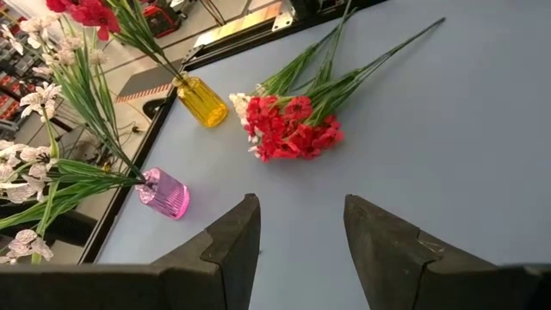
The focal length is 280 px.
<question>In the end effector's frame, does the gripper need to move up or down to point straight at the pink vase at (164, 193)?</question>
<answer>down</answer>
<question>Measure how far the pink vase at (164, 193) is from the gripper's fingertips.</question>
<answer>38.2 cm</answer>
